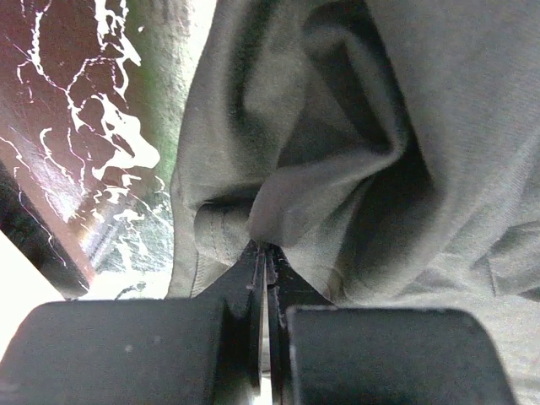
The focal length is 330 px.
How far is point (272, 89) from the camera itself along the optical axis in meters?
0.115

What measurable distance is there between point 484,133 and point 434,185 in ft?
0.069

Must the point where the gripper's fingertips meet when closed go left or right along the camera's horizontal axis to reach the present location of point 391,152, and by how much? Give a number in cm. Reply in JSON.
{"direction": "right", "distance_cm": 4.2}

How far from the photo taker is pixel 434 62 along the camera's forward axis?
0.083 meters

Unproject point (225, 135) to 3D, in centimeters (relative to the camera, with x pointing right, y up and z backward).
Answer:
(-1.7, 2.7, -12.6)

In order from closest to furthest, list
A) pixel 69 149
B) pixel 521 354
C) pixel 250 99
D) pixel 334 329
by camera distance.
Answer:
1. pixel 334 329
2. pixel 250 99
3. pixel 69 149
4. pixel 521 354

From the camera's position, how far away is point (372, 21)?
8.9 cm

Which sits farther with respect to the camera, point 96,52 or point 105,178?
point 105,178

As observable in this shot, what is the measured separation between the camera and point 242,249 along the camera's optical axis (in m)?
0.156

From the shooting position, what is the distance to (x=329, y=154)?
0.409ft

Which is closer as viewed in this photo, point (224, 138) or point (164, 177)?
point (224, 138)

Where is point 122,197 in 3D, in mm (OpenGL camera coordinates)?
(-85, 4, -187)

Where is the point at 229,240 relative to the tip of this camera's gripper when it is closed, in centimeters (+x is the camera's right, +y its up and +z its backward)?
(-1.8, 0.3, -0.7)

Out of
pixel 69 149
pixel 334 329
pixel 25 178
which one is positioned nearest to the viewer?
pixel 334 329

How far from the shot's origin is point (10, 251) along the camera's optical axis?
0.237 m

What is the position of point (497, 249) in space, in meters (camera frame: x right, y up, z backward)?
(0.091, -0.018, -0.131)

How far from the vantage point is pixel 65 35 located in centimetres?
11.7

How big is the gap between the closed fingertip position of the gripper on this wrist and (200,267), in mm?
79

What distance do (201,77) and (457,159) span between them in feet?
0.286

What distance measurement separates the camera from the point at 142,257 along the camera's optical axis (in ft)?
0.788

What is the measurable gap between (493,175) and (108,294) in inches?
12.83

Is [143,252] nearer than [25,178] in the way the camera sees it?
No

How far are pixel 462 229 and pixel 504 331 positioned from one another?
13.7 cm

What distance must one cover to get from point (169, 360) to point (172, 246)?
0.196m

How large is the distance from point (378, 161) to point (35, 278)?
0.958ft

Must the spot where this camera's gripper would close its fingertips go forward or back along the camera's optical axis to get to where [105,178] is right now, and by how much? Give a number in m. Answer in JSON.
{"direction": "forward", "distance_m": 0.027}

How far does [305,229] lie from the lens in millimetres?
146
